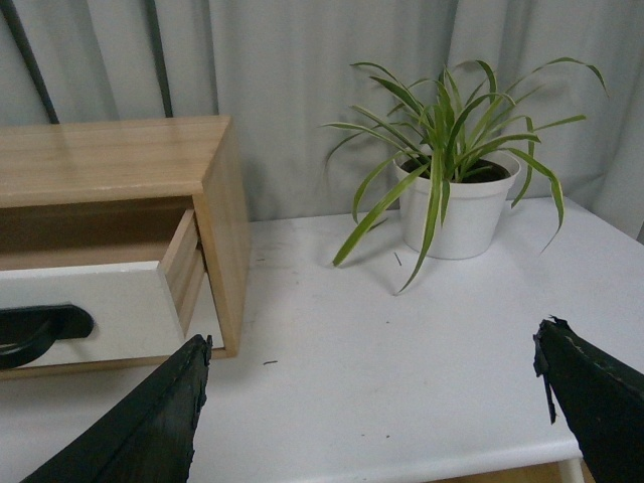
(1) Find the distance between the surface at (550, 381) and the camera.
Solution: 95 mm
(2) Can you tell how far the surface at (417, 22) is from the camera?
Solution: 584 mm
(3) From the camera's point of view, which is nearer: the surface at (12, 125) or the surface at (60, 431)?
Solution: the surface at (60, 431)
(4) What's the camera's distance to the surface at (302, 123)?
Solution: 640 mm
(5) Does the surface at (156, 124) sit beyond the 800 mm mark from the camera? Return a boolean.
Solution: false
